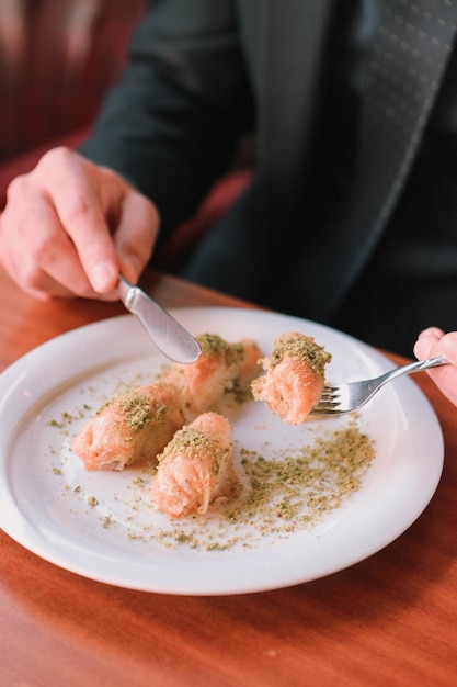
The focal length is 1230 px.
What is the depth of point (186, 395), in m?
0.686
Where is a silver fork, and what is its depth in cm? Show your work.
Pixel: (365, 389)
Opposite edges: (311, 410), (444, 358)
Apparent size = √((444 − 311)² + (410 − 358)²) = 143 px
Actual size ≈ 7.7 cm
Depth = focal length × actual size ÷ apparent size = 1230 × 7.7 ÷ 143 = 66.2 cm
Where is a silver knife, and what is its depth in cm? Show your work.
Pixel: (159, 324)
Opposite edges: (120, 274), (194, 361)
Apparent size = √((194 − 120)² + (361 − 274)²) = 114 px
Actual size ≈ 6.6 cm
Depth = focal length × actual size ÷ apparent size = 1230 × 6.6 ÷ 114 = 71.2 cm
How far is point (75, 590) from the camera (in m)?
0.575
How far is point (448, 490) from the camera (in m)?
0.645
